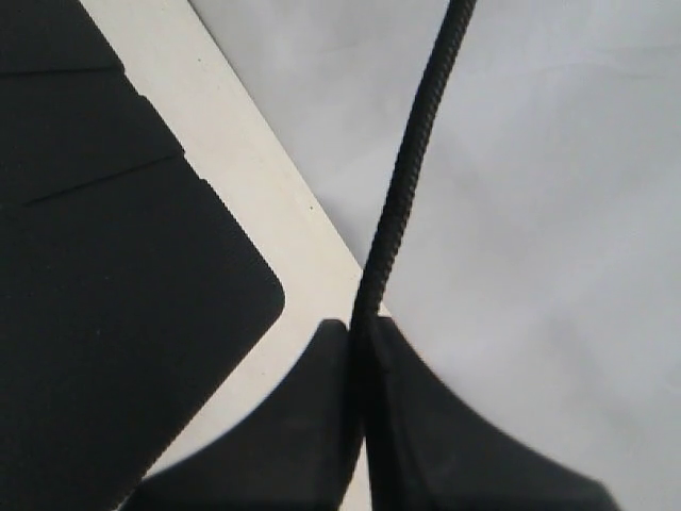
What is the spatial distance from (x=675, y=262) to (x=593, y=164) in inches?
3.59

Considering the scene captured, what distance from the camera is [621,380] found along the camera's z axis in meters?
0.413

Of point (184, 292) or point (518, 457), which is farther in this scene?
point (184, 292)

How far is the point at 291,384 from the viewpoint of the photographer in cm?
8.6

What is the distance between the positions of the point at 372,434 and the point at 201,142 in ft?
0.911

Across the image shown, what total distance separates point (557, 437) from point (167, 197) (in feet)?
1.300

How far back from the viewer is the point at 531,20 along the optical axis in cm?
36.6

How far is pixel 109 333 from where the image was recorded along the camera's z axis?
0.456 ft

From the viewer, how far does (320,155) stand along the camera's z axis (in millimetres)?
439

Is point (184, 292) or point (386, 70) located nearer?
point (184, 292)

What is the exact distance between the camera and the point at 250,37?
428mm

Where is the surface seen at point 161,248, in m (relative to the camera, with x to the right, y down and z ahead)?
(-0.057, 0.005, 0.170)

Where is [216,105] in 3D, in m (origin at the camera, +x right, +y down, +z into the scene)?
(-0.090, -0.094, 0.385)

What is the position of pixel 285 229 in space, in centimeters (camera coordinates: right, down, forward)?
(-3.8, -0.4, 37.6)

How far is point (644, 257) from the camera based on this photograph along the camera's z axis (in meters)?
0.385

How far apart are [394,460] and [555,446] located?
44.1cm

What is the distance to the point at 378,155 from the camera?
0.424 meters

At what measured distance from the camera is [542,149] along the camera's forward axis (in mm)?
387

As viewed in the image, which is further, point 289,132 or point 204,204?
point 289,132

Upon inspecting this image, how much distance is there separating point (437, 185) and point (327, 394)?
351 millimetres

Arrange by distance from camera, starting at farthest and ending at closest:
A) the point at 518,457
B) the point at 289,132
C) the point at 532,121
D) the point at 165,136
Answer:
the point at 289,132 → the point at 532,121 → the point at 165,136 → the point at 518,457

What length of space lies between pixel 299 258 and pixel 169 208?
0.193 meters

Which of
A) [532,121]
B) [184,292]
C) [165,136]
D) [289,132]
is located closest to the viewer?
[184,292]
